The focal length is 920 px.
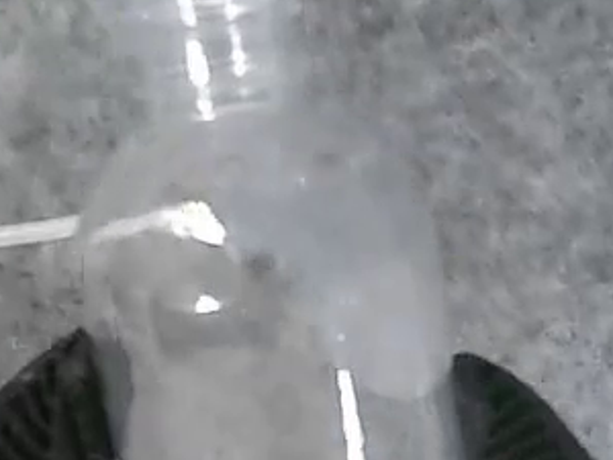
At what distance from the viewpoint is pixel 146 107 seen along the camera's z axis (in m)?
0.132

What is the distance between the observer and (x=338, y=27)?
138mm

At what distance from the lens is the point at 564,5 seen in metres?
0.142

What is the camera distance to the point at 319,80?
13.7 centimetres

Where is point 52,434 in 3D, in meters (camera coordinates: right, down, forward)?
(-0.030, 0.024, 0.109)

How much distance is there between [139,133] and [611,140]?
0.248 ft

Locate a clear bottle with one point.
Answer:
(268, 283)

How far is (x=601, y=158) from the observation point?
0.152 meters

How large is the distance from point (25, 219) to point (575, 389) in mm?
100

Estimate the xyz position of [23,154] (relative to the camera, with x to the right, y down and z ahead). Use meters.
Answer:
(-0.043, -0.011, 0.137)

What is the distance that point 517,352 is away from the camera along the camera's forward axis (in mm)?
163

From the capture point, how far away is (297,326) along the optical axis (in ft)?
0.419

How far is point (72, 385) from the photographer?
11.8 centimetres

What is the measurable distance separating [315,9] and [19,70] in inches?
1.75

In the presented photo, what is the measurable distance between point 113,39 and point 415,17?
0.045 metres
